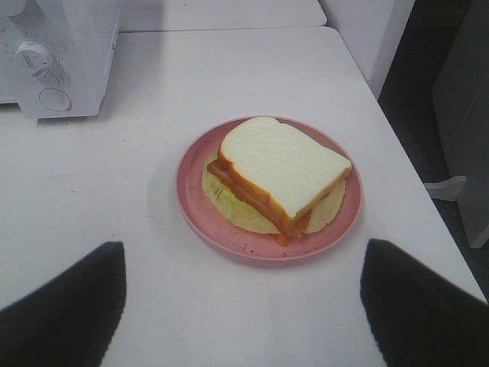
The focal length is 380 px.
0.41 m forward along the gripper axis — would that still leave it short of the sandwich at x=281, y=173?

nope

Please estimate the fingertips' distance from the pink plate at x=190, y=199. Report lengths in meters. Number only.

0.316

Which way is the sandwich at x=281, y=173, left or right of the gripper jaws?

right

